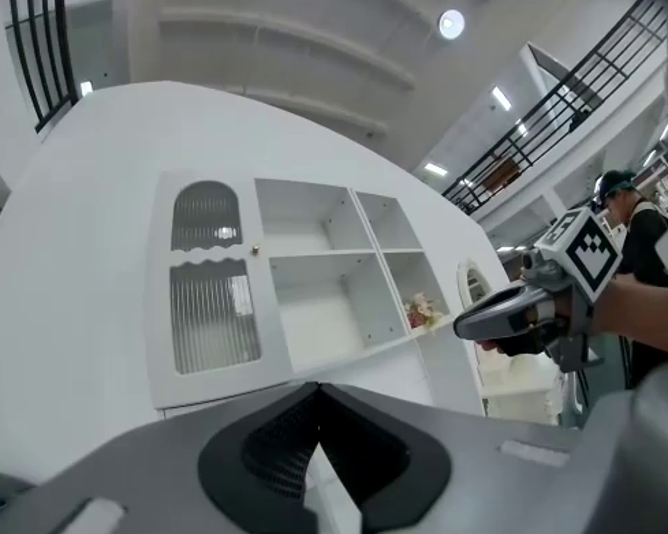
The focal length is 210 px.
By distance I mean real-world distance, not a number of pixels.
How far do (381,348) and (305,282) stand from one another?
14.79 inches

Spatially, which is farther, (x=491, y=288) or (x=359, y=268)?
(x=491, y=288)

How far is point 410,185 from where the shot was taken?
1777 millimetres

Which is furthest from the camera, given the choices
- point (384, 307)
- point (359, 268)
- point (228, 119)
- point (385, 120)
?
point (385, 120)

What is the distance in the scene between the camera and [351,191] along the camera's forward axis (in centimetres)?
83.3

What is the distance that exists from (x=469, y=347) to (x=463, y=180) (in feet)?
14.063

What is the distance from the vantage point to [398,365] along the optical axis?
0.841 m

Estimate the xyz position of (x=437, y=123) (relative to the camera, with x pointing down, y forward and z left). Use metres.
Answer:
(-3.105, 3.826, -2.252)

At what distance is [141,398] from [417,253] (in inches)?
43.64

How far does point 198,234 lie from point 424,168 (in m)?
5.739

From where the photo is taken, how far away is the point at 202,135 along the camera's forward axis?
3.124 feet

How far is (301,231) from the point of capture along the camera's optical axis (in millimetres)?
921

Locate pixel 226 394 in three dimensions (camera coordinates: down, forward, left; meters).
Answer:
(0.249, 0.328, 0.211)

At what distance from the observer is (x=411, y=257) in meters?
0.878

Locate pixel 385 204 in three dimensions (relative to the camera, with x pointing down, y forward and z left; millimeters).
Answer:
(-311, 999, -256)

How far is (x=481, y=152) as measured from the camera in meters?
4.536

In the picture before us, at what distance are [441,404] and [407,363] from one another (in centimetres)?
26.6

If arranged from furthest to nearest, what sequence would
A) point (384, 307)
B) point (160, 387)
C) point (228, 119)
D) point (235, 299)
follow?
point (228, 119)
point (384, 307)
point (235, 299)
point (160, 387)

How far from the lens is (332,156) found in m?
1.394

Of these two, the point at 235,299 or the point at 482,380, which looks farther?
the point at 482,380

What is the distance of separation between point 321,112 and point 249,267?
15.159 ft

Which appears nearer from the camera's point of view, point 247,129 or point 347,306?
point 347,306

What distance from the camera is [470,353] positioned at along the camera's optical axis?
1129 millimetres
